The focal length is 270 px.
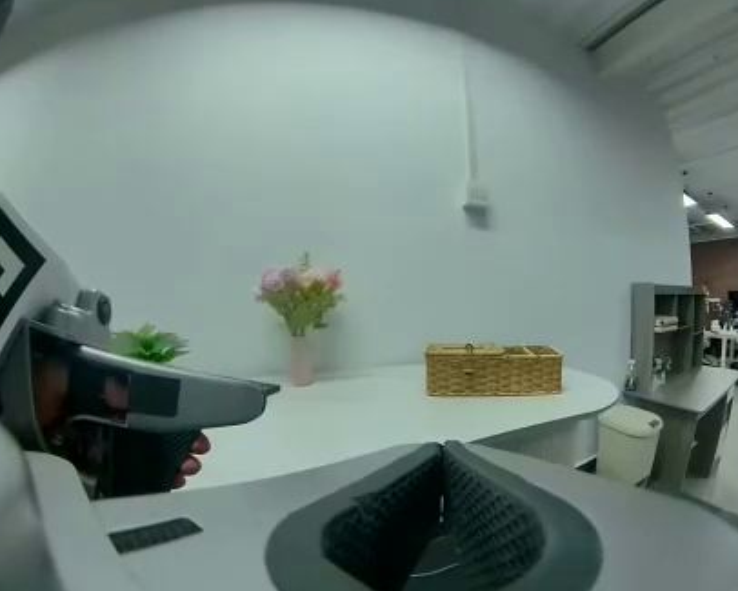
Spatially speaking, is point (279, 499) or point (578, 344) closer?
point (279, 499)

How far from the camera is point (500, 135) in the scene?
96.8cm

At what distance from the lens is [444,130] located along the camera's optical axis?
36.91 inches

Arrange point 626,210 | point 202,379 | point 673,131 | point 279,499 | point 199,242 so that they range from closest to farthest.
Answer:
point 279,499
point 202,379
point 199,242
point 626,210
point 673,131

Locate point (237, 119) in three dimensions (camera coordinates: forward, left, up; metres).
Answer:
(0.847, 0.469, 0.584)

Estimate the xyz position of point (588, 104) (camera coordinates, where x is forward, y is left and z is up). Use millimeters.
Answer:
(1055, -1157, 1129)

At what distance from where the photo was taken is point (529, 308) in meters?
0.973

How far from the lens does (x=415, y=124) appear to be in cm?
92.3

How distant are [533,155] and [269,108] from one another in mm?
1061

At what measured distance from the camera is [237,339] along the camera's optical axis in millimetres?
844

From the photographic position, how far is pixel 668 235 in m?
1.141

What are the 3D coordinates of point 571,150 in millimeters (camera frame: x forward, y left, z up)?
(1022, -950, 747)

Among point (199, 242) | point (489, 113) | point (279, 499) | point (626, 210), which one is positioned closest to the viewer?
point (279, 499)

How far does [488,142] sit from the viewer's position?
96.0 cm

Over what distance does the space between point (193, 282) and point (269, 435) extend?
0.601 metres

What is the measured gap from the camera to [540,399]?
0.478 metres

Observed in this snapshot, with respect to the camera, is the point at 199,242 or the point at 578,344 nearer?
the point at 199,242

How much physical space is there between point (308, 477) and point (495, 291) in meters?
1.004

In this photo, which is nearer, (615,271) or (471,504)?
(471,504)

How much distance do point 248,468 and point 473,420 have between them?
36.5 centimetres

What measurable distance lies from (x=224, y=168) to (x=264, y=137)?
0.161 m

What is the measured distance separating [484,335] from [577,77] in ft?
5.304

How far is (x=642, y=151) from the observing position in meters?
1.120
